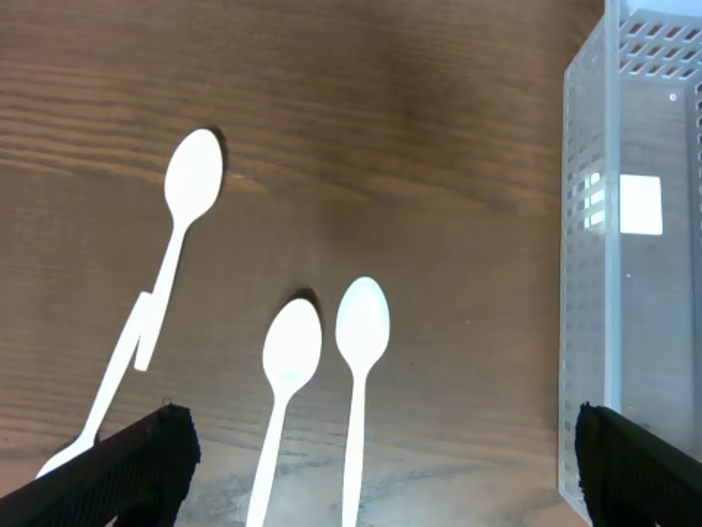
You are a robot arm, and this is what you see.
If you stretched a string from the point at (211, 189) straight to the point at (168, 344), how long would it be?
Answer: 11.1 centimetres
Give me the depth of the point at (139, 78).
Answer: 35.4 centimetres
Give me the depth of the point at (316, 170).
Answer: 34.9 centimetres
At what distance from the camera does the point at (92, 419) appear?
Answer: 32.5 centimetres
